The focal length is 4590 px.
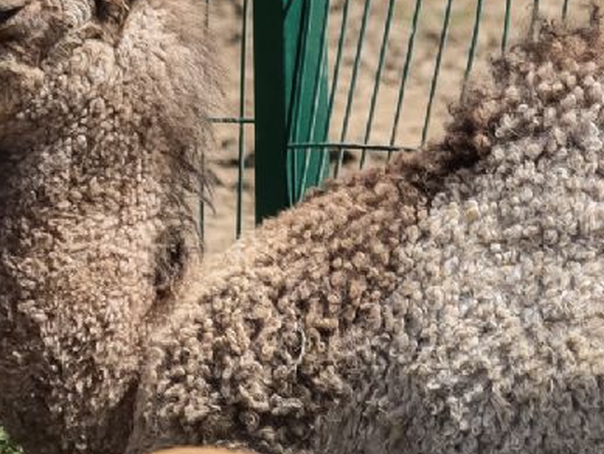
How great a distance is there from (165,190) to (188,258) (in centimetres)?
20

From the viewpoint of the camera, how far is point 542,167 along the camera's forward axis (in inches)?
422

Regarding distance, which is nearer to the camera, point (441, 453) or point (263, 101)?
point (441, 453)

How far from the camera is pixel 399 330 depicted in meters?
10.7

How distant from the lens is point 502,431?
34.0 feet

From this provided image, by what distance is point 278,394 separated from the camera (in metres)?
10.8

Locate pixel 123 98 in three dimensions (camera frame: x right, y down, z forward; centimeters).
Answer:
(-44, -32, 1144)

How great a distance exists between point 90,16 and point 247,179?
858 cm

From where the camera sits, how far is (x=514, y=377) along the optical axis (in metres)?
10.4

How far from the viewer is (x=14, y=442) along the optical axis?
458 inches

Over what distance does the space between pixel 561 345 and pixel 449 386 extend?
28cm

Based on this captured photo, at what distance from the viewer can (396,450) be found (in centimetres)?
1061

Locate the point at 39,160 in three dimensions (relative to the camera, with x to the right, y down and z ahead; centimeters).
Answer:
(-65, -16, 1142)

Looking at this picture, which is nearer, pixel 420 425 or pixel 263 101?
pixel 420 425

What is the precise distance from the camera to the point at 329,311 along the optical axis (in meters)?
10.8

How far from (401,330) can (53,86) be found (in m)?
1.23

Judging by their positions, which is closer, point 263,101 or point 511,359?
point 511,359

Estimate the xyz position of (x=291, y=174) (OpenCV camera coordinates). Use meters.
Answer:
(-0.03, -0.15, 13.11)

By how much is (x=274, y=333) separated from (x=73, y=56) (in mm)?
994

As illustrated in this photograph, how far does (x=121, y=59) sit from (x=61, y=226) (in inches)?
17.5

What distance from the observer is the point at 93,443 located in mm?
11324
